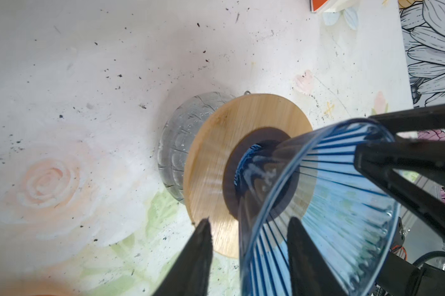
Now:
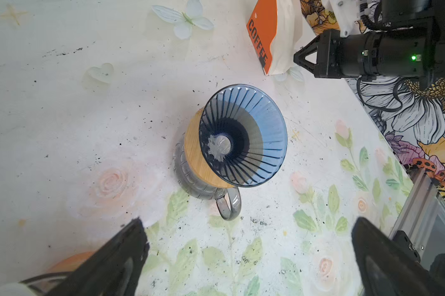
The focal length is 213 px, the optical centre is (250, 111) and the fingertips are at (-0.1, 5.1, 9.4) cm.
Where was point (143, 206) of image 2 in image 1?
[109, 215]
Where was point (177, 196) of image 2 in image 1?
[163, 197]
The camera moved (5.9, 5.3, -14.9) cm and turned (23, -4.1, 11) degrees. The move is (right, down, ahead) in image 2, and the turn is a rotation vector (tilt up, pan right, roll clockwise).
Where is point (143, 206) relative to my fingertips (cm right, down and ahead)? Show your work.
Same point in image 1: (109, 215)
Lens distortion: small
Corrected for the turn = (109, 215) rotated by (-23, 4.1, -11) degrees = (119, 383)
Shift in y = 383 - 206 = 177 px
Pixels from centre = 383 - 111 = 272 px
Depth = (focal length × move down - pixels from centre × move ahead) / shift = (213 × 5.3 - 272 × (-14.9)) / 177 = (1128.9 - (-4052.8)) / 177 = 5181.7 / 177 = 29.3 cm
Right of the camera ≈ -14.7 cm
Down from the camera ≈ 12.4 cm
Offset = (right, down, depth) - fingertips = (-14.7, 12.4, 29.3) - (-0.1, 5.1, 9.4) = (-14.6, 7.3, 19.9) cm
Would closing now pinch that exact spot? no
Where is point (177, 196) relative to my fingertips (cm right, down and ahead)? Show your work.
Same point in image 1: (163, 197)
Lens distortion: small
Corrected for the turn = (163, 197) rotated by (-23, 4.1, -11) degrees = (188, 339)
Shift in y = 339 - 196 = 143 px
Pixels from centre = 339 - 111 = 228 px
Depth = (focal length × move down - pixels from centre × move ahead) / shift = (213 × 5.3 - 228 × (-14.9)) / 143 = (1128.9 - (-3397.2)) / 143 = 4526.1 / 143 = 31.7 cm
Right of the camera ≈ -10.9 cm
Down from the camera ≈ 12.0 cm
Offset = (right, down, depth) - fingertips = (-10.9, 12.0, 31.7) - (-0.1, 5.1, 9.4) = (-10.8, 6.9, 22.3) cm
Would closing now pinch that exact spot? no
